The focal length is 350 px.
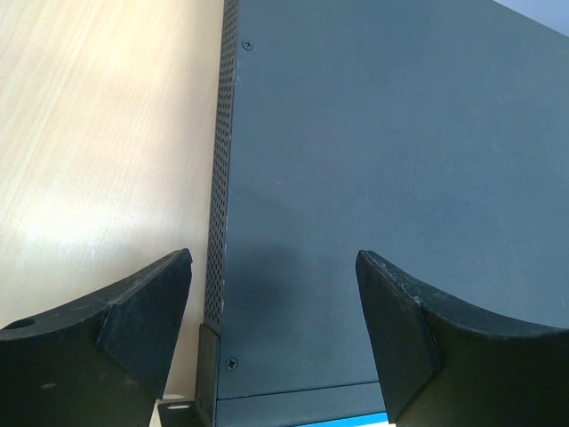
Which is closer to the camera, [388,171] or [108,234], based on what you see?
[108,234]

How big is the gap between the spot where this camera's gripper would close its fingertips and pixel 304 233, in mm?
38

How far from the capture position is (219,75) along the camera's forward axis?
211 mm

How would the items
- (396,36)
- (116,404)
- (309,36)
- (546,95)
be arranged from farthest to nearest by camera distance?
1. (546,95)
2. (396,36)
3. (309,36)
4. (116,404)

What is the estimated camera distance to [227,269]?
0.16 metres

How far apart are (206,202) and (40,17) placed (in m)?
0.13

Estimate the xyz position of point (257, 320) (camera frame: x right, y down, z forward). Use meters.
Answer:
(-0.014, 0.048, 0.165)

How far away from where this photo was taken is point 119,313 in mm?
87

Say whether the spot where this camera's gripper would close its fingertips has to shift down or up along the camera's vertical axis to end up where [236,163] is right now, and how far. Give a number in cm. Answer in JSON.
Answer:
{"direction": "up", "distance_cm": 4.3}

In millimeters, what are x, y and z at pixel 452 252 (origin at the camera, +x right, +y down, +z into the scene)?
(107, 22, 223)

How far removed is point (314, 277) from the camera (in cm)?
18.2

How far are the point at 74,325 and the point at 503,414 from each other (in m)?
0.08

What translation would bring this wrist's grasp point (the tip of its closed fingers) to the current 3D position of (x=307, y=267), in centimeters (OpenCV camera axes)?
(1.6, 0.9, 3.2)

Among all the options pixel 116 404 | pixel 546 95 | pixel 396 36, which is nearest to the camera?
pixel 116 404

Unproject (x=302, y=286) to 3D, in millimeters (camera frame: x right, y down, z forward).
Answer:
(8, 35, 178)

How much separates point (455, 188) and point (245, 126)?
5.85 inches

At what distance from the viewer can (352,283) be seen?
190 millimetres

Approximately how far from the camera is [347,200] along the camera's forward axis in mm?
197

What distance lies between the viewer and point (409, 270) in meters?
0.21

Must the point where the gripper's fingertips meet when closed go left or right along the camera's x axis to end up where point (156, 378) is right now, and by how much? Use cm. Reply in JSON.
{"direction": "left", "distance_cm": 3.6}

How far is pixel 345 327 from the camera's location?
0.18 metres

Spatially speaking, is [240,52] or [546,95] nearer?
[240,52]

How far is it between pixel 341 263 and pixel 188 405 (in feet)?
0.36

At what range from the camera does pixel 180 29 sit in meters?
0.21

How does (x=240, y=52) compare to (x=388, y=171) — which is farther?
(x=388, y=171)

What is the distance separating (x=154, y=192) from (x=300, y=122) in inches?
3.55

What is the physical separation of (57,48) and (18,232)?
0.10 meters
